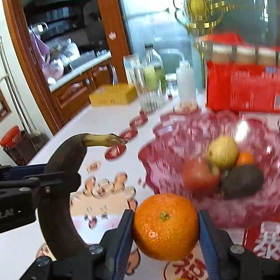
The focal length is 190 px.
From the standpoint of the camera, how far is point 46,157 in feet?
1.783

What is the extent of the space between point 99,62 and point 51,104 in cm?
74.5

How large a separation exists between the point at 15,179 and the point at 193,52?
27.45 inches

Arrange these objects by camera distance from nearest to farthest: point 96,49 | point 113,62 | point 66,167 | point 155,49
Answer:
point 66,167, point 155,49, point 113,62, point 96,49

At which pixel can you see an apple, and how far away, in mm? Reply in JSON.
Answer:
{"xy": [200, 174], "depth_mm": 276}

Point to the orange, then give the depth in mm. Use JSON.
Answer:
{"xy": [166, 227], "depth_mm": 93}

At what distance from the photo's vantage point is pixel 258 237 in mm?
214

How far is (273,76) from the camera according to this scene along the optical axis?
15.39 inches

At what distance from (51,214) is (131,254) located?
0.590ft

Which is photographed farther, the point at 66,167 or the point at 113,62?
the point at 113,62

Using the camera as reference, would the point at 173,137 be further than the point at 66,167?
Yes

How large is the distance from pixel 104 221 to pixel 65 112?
1.355 meters

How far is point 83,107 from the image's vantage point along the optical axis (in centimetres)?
167.3

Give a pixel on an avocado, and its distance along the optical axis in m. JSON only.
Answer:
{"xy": [242, 182], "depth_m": 0.251}

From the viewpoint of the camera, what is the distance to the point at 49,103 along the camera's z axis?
49.78 inches

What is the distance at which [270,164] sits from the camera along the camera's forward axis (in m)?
0.283

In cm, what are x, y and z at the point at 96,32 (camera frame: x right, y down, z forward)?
(-61.1, -141.1, 206.8)

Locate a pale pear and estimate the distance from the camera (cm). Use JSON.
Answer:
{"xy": [222, 152], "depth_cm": 29.6}

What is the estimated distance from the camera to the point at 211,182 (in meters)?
0.269

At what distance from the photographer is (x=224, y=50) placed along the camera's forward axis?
41.3 centimetres

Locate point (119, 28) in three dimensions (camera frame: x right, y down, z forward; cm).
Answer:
(-10.3, -47.3, 67.0)
